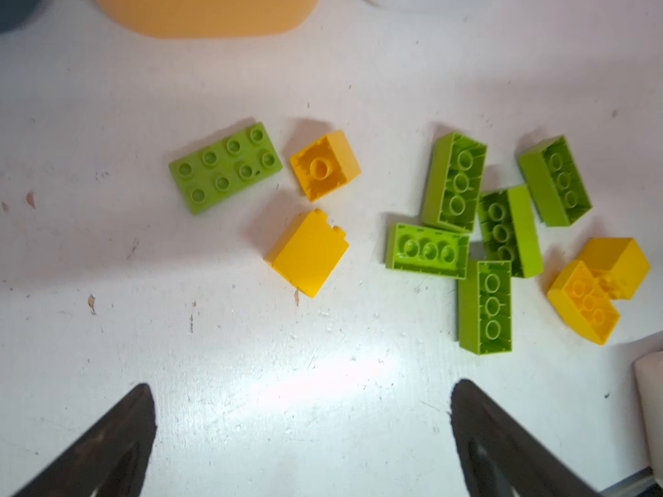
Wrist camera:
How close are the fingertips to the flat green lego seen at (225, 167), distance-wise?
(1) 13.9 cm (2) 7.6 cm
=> 1
